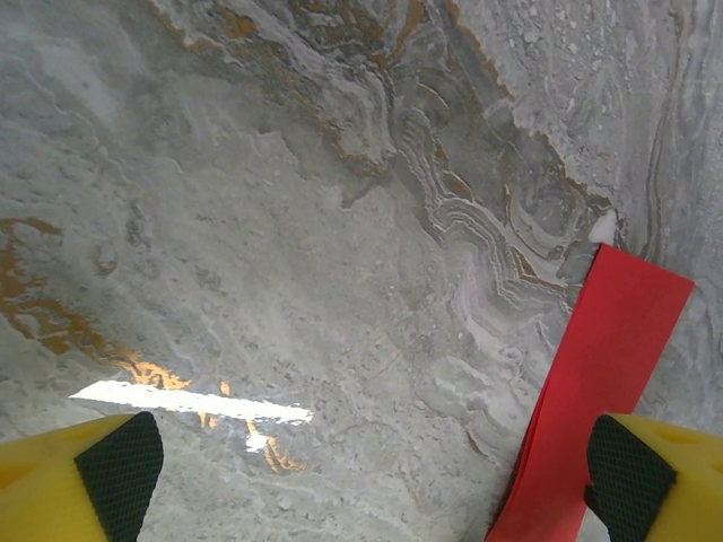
How far does the surface at [695, 27] lie from the point of view of this shot?
(A) 0.19 m
(B) 0.41 m
(A) 0.19 m
Distance of the surface at [430, 155] from the lens?
(A) 0.14 m
(B) 0.26 m
(A) 0.14 m
Which is closest to the camera between the surface at [360, 287] and the surface at [647, 19]?
(A) the surface at [647, 19]
(B) the surface at [360, 287]
(B) the surface at [360, 287]
Can you tell me whether the surface at [200, 322] or the surface at [559, 351] is closer to the camera?
(A) the surface at [200, 322]
(B) the surface at [559, 351]
(A) the surface at [200, 322]
Estimate the camera's range to the surface at [86, 457].
(A) 0.07 m
(B) 0.17 m
(C) 0.11 m
(A) 0.07 m
